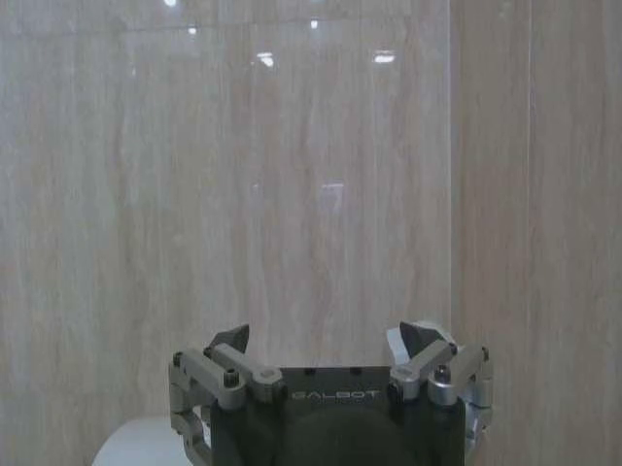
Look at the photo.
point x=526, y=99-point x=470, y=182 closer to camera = point x=526, y=99
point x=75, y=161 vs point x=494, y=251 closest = point x=494, y=251
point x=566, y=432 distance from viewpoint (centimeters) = 36.5
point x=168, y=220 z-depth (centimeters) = 68.0
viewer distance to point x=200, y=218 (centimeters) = 67.8
